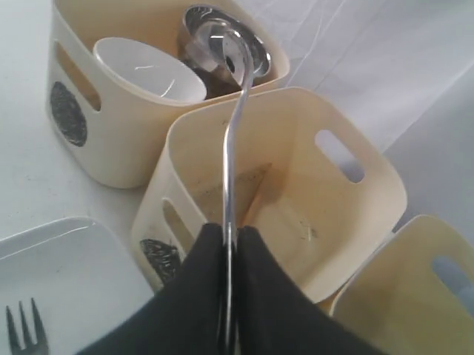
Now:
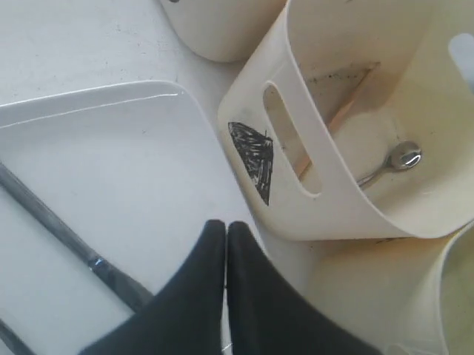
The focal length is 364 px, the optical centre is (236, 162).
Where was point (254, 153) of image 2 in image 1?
[166, 264]
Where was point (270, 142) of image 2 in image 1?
[176, 250]
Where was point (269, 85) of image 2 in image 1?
[165, 201]
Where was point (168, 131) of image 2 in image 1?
[84, 262]
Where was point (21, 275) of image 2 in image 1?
out of view
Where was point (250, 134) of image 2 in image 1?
[159, 247]
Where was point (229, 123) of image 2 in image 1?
[141, 242]
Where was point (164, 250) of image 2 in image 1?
out of view
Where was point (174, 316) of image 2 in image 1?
on the gripper
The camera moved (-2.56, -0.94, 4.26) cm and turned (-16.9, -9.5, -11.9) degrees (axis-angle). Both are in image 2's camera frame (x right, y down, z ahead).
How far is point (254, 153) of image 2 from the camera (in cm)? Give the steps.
In image 1: (166, 264)
Lens distortion: small
Corrected for the turn = (166, 264) rotated by (16.9, 9.5, 11.9) degrees = (221, 144)
Disparity in x = 221 - 254 = -33 px
Pixels from centre = 221 - 236 = -15 px
Depth = (focal length * move right - pixels from centre * move ahead) / disparity = (364 * (-2.56) - (-15) * 4.26) / (-33) = (-931.84 - (-63.9)) / (-33) = -867.94 / (-33) = 26.3 cm
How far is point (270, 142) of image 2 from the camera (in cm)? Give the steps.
In image 1: (176, 250)
Lens distortion: small
Corrected for the turn = (176, 250) rotated by (16.9, 9.5, 11.9) degrees = (232, 133)
Disparity in x = 232 - 270 = -38 px
Pixels from centre = 232 - 236 = -4 px
Depth = (focal length * move right - pixels from centre * move ahead) / disparity = (364 * (-2.56) - (-4) * 4.26) / (-38) = (-931.84 - (-17.04)) / (-38) = -914.8 / (-38) = 24.1 cm
